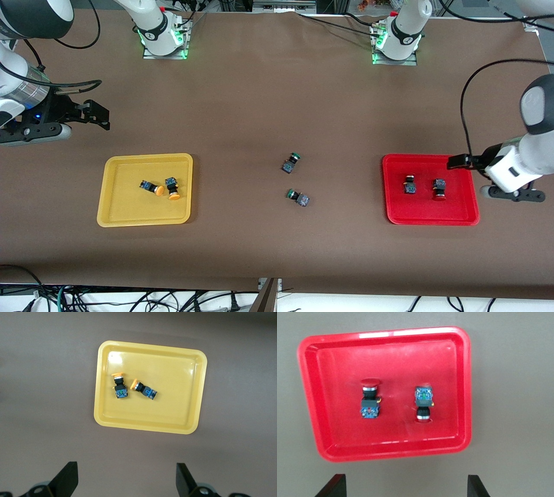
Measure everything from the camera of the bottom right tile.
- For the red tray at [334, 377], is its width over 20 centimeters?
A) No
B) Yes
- B
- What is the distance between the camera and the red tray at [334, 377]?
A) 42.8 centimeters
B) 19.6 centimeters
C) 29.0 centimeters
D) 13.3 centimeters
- A
